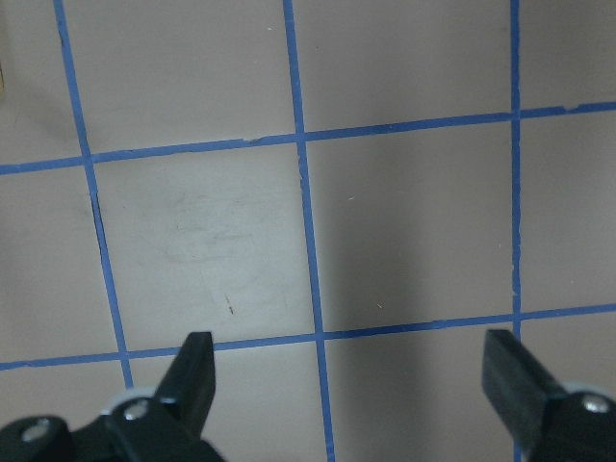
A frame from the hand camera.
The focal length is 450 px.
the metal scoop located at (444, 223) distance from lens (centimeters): metal scoop not found
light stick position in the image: light stick not found
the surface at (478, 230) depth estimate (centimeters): 52.3
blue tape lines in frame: yes
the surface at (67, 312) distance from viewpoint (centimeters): 53.6
